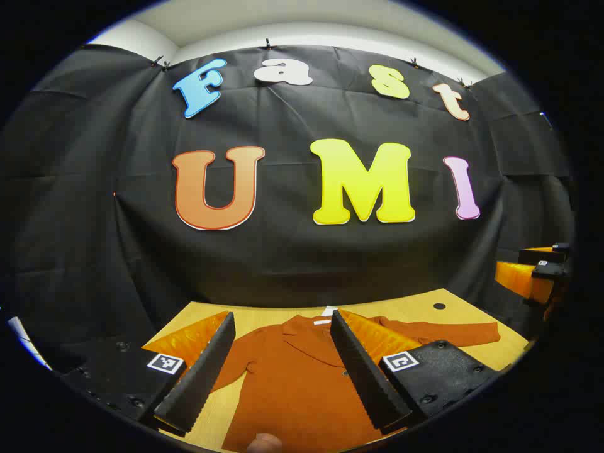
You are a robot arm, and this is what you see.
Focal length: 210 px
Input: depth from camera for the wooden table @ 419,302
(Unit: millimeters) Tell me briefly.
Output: Looking through the camera, the wooden table @ 419,302 is about 625 mm away.
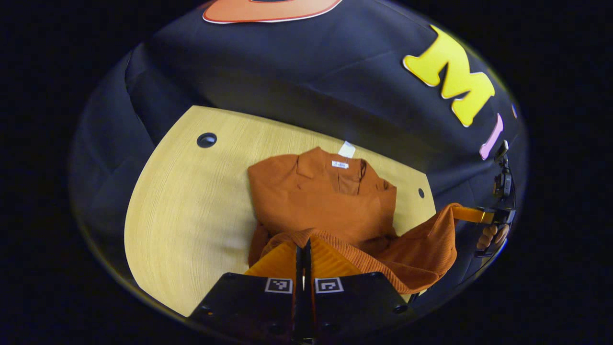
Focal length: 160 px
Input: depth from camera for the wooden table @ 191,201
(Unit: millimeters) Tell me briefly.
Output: Looking through the camera, the wooden table @ 191,201 is about 244 mm away.
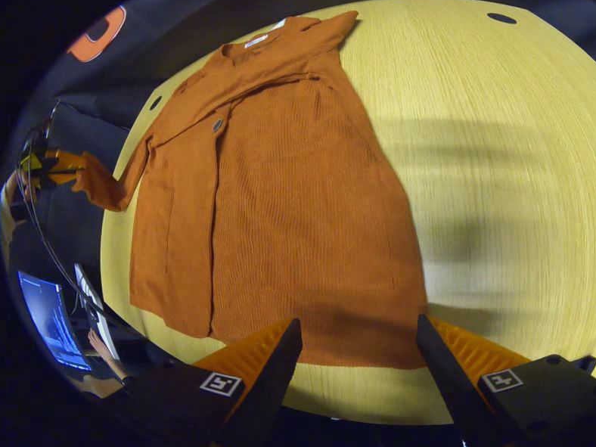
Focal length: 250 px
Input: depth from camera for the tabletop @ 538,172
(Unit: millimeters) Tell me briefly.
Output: Looking through the camera, the tabletop @ 538,172 is about 119 mm away.
